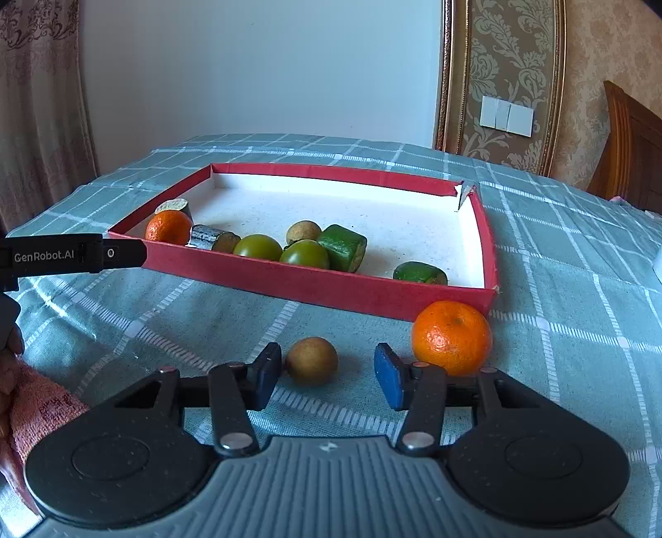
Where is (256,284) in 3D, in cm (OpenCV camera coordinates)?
(-4.7, 0.6, 20.0)

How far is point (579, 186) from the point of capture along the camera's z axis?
77.7cm

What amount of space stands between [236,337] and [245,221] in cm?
14.6

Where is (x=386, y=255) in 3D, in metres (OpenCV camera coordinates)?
(0.047, -0.017, 0.247)

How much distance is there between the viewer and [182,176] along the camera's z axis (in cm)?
43.0

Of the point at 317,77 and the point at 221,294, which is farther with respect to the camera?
the point at 317,77

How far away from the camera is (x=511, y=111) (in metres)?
0.652

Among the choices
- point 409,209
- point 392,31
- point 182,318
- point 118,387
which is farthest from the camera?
point 392,31

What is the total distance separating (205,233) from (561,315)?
278 mm

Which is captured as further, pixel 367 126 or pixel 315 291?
pixel 367 126

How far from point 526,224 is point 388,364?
310mm

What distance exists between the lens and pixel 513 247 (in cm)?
26.7

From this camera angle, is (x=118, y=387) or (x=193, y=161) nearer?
(x=118, y=387)

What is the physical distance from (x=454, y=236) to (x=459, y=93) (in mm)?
615

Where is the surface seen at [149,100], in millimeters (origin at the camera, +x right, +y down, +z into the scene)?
(-591, -583, 779)

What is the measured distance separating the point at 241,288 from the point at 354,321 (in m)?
0.081

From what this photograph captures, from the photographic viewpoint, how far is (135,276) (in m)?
0.224

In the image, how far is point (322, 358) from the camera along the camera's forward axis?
0.456ft

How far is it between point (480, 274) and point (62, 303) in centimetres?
33.7

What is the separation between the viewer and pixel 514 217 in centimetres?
32.5

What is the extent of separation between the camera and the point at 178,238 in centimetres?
22.0

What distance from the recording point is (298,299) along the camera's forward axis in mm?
198

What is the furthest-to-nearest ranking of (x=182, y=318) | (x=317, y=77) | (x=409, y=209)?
(x=317, y=77) > (x=409, y=209) > (x=182, y=318)
